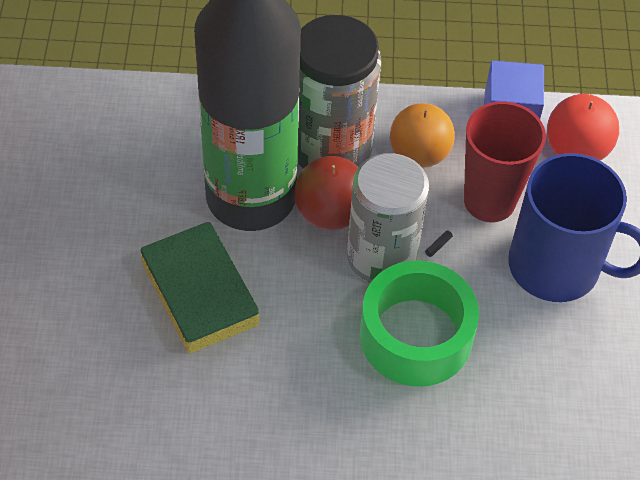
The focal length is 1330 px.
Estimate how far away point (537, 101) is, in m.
1.301
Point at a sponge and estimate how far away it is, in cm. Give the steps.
Position in the image: (199, 287)
Endpoints: (174, 234), (226, 338)
Size in the image = √((226 − 174)² + (338 − 234)²) = 116 px
Real size ≈ 11.2 cm
Depth = focal length × real size ÷ size in the image = 1330 × 11.2 ÷ 116 = 128.4 cm
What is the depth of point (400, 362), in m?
1.153
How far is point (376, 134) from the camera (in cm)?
133.8
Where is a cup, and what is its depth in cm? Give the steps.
Position in the image: (501, 142)
Endpoints: (465, 160), (535, 163)
Size in the image = √((535 − 465)² + (163 − 160)²) = 70 px
Real size ≈ 6.4 cm
Depth = focal length × real size ÷ size in the image = 1330 × 6.4 ÷ 70 = 121.6 cm
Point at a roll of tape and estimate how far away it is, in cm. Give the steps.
Position in the image: (425, 289)
Endpoints: (402, 383), (432, 262)
Size in the image = √((432 − 402)² + (383 − 262)²) = 125 px
Real size ≈ 11.1 cm
Depth = focal length × real size ÷ size in the image = 1330 × 11.1 ÷ 125 = 118.1 cm
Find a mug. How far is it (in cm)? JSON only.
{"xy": [575, 206], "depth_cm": 124.7}
